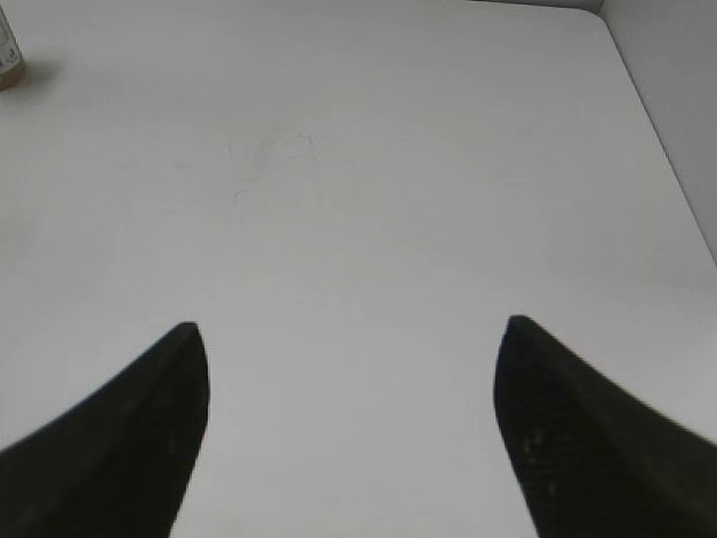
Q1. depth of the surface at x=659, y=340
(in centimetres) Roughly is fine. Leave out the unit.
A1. 37

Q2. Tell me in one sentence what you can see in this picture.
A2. I see a mostly bare, pale grey surface with a few faint dark marks, two dark gripper fingers at the bottom, and part of a brown and whitish object cut off at the top-left edge.

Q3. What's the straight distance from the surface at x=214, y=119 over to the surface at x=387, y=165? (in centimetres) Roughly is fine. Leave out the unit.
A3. 15

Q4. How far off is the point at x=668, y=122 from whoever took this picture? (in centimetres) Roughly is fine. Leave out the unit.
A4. 48

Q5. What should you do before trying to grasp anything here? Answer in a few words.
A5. Bring the object fully into view.

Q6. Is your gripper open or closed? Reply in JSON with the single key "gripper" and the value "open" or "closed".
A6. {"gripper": "open"}

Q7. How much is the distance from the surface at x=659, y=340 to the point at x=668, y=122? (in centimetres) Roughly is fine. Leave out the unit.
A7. 22

